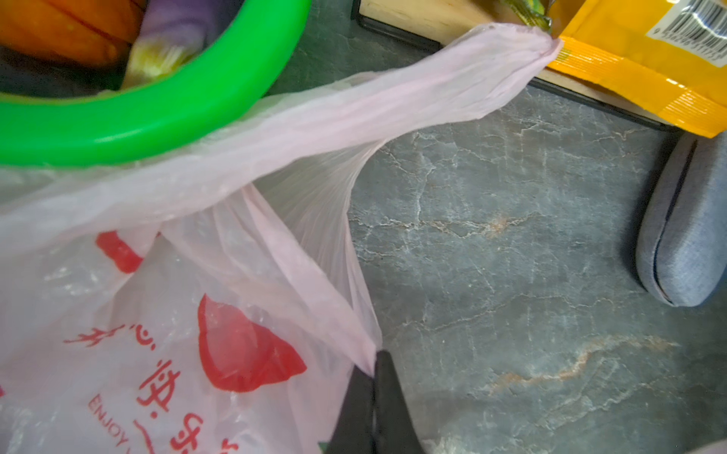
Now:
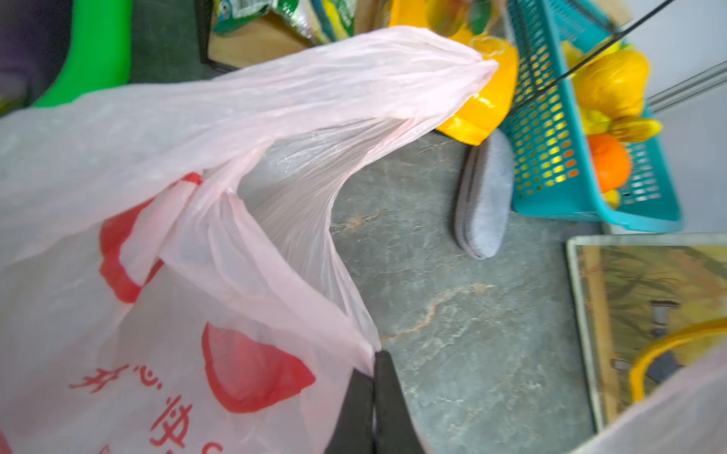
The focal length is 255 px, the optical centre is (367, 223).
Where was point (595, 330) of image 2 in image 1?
out of view
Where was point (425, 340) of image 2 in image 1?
[569, 395]
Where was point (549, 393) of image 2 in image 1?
out of view
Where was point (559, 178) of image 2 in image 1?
out of view
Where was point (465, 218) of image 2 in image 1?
[662, 244]
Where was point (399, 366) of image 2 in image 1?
[529, 418]
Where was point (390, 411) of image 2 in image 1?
on the gripper
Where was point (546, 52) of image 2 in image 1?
out of view
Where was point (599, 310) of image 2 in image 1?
out of view
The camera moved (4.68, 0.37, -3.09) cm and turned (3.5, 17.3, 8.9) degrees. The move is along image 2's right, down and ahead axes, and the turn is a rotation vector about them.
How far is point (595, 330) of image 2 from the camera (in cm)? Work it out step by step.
Match in image 1: out of view, so can't triangulate
Estimated depth ≈ 36.5 cm
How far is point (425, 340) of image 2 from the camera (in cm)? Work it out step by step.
Match in image 1: (569, 395)
Lens distortion: small, but non-square pixels can throw off triangulation
Estimated depth ≈ 24.6 cm
